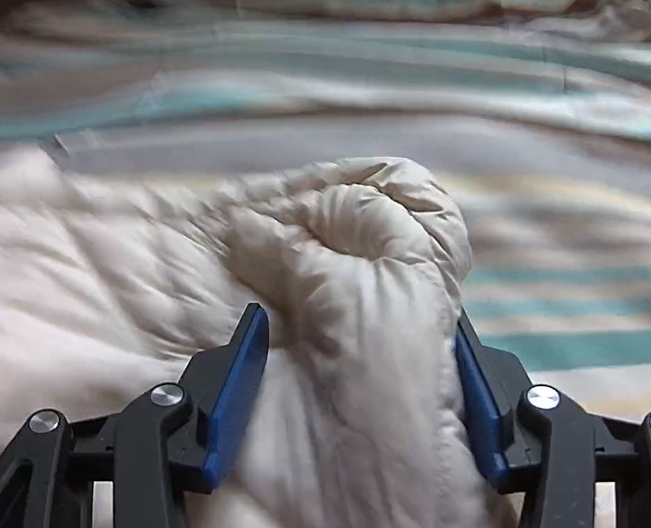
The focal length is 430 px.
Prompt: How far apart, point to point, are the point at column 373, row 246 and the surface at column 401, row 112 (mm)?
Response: The Euclidean distance from the point at column 373, row 246 to the surface at column 401, row 112 measures 162 mm.

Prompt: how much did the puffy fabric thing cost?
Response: i can't tell its price from a photo.

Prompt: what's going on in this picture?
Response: a black and blue gripper is positioned around a fold of puffy, off-white quilted fabric lying on a striped cloth.

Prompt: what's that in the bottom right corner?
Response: it's one of the gripper's fingers, black with a blue pad.

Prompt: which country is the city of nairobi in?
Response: nairobi is in kenya.

